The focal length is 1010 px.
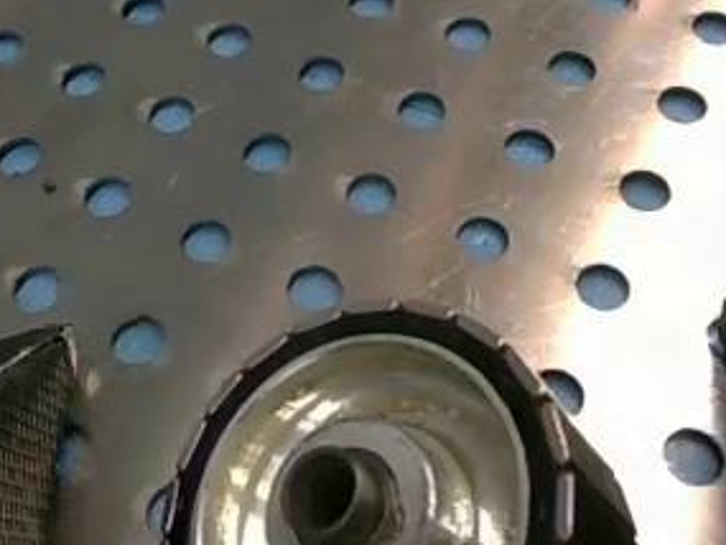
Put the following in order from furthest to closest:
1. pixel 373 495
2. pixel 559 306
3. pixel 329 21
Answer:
pixel 329 21 → pixel 559 306 → pixel 373 495

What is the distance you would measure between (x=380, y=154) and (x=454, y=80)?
1.6 cm

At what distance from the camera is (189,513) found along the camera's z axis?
91mm

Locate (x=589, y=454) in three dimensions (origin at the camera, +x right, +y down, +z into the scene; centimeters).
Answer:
(2.0, 1.6, 9.0)

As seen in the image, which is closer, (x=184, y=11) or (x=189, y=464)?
(x=189, y=464)

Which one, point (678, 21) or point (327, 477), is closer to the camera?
point (327, 477)

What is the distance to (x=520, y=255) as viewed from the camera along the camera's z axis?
12.1cm

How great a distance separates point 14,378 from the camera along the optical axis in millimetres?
89

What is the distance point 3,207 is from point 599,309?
7.6cm

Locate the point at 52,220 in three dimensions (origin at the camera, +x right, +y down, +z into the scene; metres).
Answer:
(-0.040, -0.007, 0.128)

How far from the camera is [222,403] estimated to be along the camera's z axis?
0.312ft

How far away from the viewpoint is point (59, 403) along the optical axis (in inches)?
4.03

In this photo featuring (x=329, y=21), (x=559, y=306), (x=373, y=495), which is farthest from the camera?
(x=329, y=21)

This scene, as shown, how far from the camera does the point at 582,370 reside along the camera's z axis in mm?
112

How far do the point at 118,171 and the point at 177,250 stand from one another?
16mm

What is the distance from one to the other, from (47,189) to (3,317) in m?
0.020

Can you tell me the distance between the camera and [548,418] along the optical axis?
0.085 m

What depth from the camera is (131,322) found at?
120 millimetres

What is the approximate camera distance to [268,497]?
3.48 inches

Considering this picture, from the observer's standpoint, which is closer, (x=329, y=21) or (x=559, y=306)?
(x=559, y=306)

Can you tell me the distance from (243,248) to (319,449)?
4.6cm

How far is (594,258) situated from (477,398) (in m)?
0.038

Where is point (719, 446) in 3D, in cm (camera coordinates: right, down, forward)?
(3.7, 1.8, 10.7)
